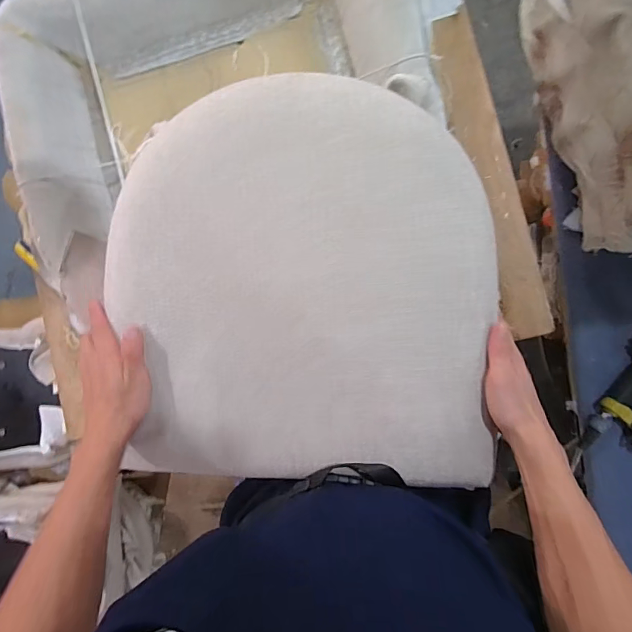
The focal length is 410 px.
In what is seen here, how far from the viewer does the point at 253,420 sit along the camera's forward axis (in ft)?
1.481

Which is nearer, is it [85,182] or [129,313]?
[129,313]

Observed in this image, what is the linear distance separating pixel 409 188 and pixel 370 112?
8.8 centimetres

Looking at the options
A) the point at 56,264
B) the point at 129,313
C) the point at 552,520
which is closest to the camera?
the point at 552,520

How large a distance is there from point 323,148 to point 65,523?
428 millimetres

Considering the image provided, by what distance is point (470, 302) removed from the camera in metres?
0.427

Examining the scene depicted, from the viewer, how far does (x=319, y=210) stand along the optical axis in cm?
42.6

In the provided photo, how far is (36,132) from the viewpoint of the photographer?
0.548m

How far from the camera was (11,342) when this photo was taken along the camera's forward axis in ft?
4.274

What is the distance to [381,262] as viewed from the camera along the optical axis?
1.396 ft

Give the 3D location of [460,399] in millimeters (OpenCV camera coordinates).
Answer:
(149, 86, 433)

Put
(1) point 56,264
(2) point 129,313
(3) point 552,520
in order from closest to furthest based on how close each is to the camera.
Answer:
(3) point 552,520, (2) point 129,313, (1) point 56,264

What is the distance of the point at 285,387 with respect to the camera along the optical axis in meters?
0.445

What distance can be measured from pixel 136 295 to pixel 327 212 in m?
0.228

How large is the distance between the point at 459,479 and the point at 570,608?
0.425 feet

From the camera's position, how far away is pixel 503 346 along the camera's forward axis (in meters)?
0.426

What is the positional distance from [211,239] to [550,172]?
0.743 m

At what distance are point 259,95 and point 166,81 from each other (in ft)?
0.861

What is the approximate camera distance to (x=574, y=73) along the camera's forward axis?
26.06 inches

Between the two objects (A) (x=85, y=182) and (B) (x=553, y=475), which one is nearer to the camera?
(B) (x=553, y=475)

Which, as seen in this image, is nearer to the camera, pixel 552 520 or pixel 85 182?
pixel 552 520

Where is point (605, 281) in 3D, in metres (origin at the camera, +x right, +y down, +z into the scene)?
(0.534, -0.065, 0.768)

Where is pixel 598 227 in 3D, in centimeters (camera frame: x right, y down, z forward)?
(48.7, -15.3, 71.4)
